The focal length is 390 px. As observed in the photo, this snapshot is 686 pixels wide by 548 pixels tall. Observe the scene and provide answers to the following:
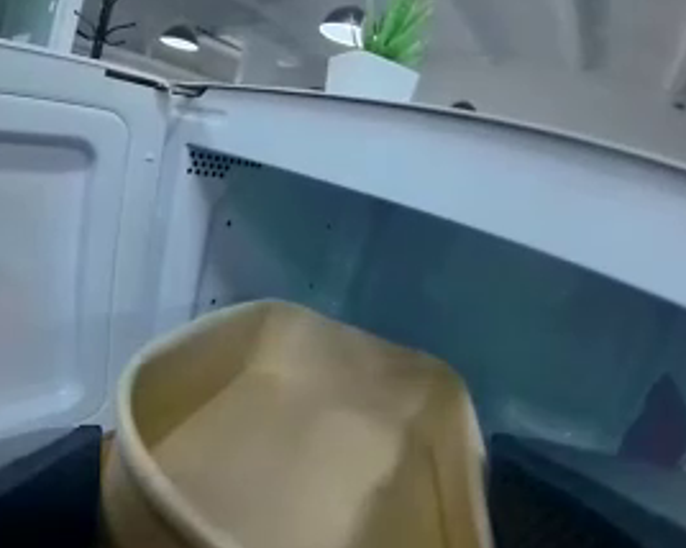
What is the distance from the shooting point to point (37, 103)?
0.448 feet

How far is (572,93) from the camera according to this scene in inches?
203.29

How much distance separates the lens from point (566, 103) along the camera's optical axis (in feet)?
17.08

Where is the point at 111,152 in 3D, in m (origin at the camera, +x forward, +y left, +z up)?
(0.177, 0.121, 0.064)

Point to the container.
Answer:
(298, 503)

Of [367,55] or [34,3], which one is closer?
[367,55]

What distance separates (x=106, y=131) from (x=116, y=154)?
14 millimetres

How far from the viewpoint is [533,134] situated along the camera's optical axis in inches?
4.62

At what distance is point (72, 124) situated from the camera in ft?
0.51

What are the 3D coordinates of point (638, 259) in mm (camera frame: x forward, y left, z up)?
(107, -91, 3)

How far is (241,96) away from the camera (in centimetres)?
17.6

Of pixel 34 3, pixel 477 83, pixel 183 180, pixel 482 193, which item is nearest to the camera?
pixel 482 193

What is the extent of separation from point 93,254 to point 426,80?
6820mm

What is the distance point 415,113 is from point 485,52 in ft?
21.81

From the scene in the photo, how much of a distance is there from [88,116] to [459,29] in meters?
6.10

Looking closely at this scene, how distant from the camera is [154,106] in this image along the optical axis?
7.31 inches

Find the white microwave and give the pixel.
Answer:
[538,298]

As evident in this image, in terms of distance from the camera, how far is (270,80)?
565.4cm

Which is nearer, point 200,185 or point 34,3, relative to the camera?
point 200,185
